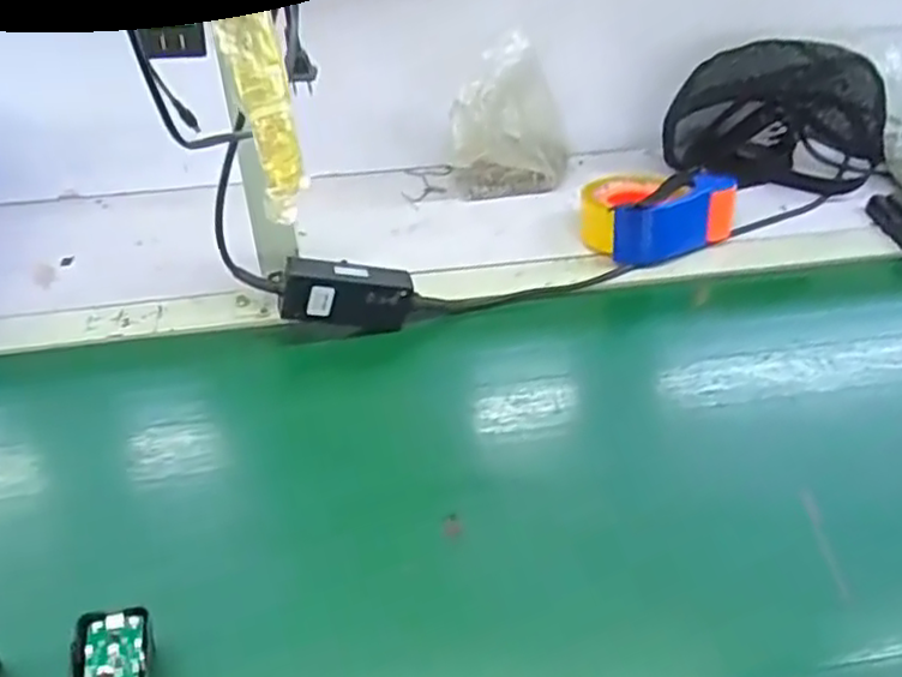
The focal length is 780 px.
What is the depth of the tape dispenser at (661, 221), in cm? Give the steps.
Edge pixels: (579, 223), (735, 216)
True size ≈ 16.4 cm
Size in the image = √((735 - 579)² + (223 - 216)²) = 156 px
Distance = focal length × true size / size in the image = 780 × 16.4 / 156 = 82.0 cm
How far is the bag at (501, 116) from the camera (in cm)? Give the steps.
Edge pixels: (510, 31), (510, 196)
True size ≈ 18.7 cm
Size in the image = 196 - 31 = 165 px
Distance = focal length × true size / size in the image = 780 × 18.7 / 165 = 88.4 cm
